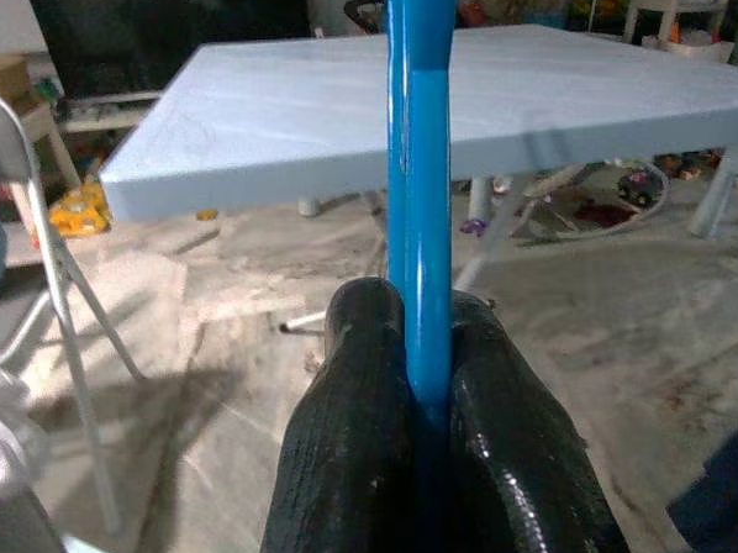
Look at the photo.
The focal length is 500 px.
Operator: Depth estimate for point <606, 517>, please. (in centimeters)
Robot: 5.5
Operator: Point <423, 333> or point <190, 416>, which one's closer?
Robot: point <423, 333>
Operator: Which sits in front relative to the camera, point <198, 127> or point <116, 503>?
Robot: point <198, 127>
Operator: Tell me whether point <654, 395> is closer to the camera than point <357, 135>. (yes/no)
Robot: No
